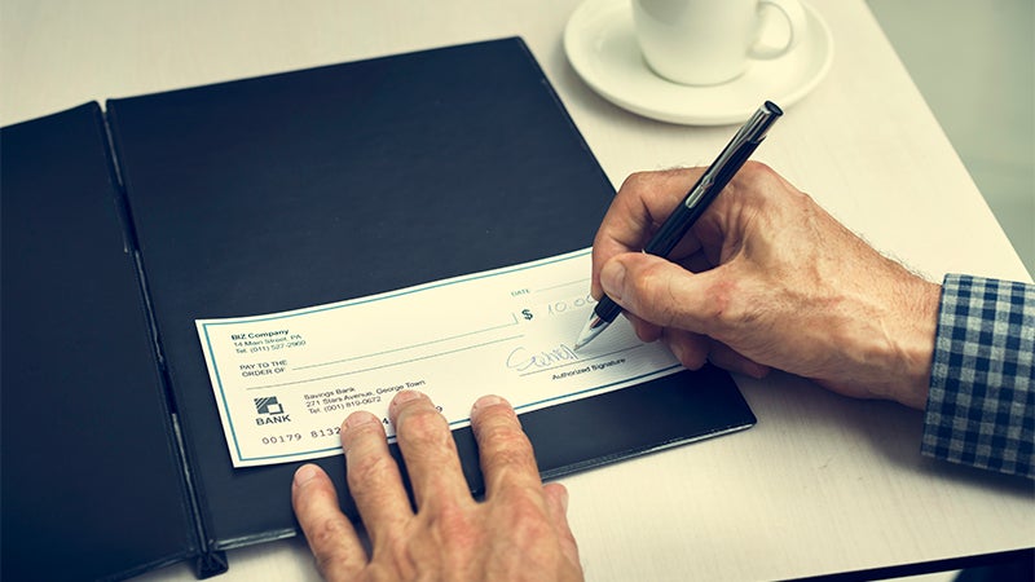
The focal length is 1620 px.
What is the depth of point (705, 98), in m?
0.78
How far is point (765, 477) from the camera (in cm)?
62.7
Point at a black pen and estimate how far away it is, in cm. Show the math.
Position in the image: (691, 207)
Edge pixels: (575, 347), (774, 104)
Apparent size = √((774 − 575)² + (347 − 104)²) = 314 px
True size ≈ 12.3 cm
Distance = focal length × true size ÷ apparent size = 1620 × 12.3 ÷ 314 = 63.5 cm
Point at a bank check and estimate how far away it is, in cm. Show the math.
Position in the image: (421, 355)
Edge pixels: (215, 389), (661, 347)
Apparent size = √((661 − 215)² + (389 − 347)²) = 448 px
True size ≈ 18.1 cm
Distance = focal length × true size ÷ apparent size = 1620 × 18.1 ÷ 448 = 65.5 cm
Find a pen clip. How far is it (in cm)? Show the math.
Position in the image: (735, 148)
Edge pixels: (685, 204), (775, 104)
Apparent size = √((775 − 685)² + (204 − 104)²) = 135 px
True size ≈ 5.1 cm
Distance = focal length × true size ÷ apparent size = 1620 × 5.1 ÷ 135 = 61.2 cm
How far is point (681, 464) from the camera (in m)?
0.63
